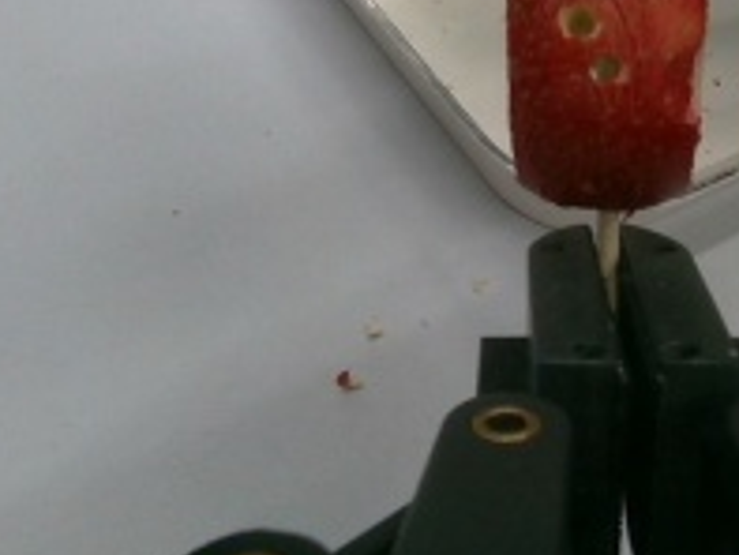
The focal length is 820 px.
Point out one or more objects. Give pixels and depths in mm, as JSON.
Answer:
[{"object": "thin wooden skewer", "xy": [609, 245], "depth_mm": 93}]

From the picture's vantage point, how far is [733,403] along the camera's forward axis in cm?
6.8

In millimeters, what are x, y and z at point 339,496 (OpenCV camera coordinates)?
(-4, 35, 133)

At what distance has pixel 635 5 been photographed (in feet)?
0.246

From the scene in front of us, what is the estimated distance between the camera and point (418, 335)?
5.92 inches

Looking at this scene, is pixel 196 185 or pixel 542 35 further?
pixel 196 185

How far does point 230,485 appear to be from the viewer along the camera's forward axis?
134 millimetres

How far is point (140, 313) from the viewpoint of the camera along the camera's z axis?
0.151m

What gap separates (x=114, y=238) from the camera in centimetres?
16.0

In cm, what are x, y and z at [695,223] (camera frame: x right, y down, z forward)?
(7.1, -1.2, 16.9)

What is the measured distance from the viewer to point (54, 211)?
0.534 feet

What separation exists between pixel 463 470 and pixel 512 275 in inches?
3.85

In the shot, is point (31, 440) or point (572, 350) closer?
point (572, 350)

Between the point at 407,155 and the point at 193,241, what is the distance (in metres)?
0.047

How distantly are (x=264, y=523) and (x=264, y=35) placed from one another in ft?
0.375

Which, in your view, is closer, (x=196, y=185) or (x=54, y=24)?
(x=196, y=185)

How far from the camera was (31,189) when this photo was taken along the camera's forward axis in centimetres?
16.6

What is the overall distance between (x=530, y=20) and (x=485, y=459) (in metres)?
0.044
